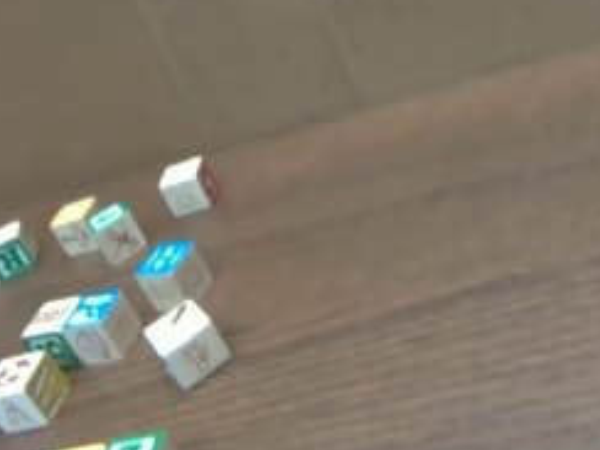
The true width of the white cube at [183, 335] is 2.9cm.
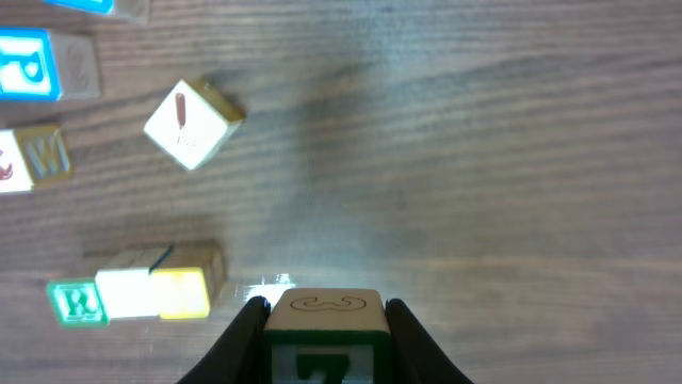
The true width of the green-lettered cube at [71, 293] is 2.9cm.
